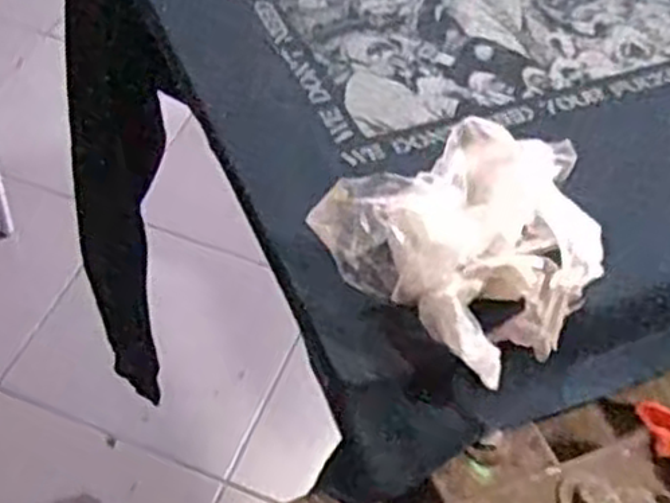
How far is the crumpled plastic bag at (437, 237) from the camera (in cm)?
45.5
